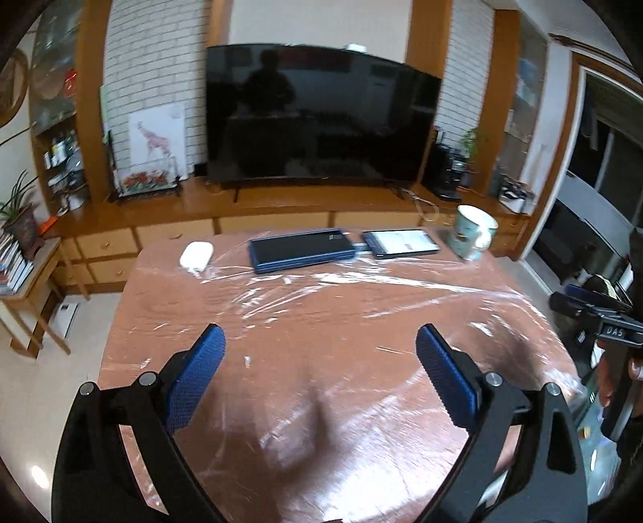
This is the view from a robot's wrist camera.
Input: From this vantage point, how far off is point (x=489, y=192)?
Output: 1782 mm, roughly.
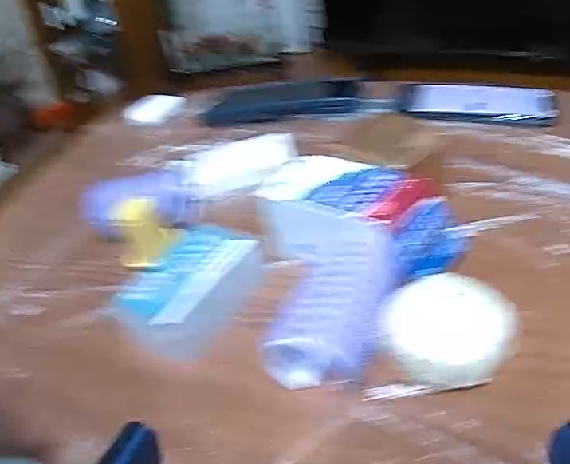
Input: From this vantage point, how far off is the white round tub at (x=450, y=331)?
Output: 199 mm, roughly.
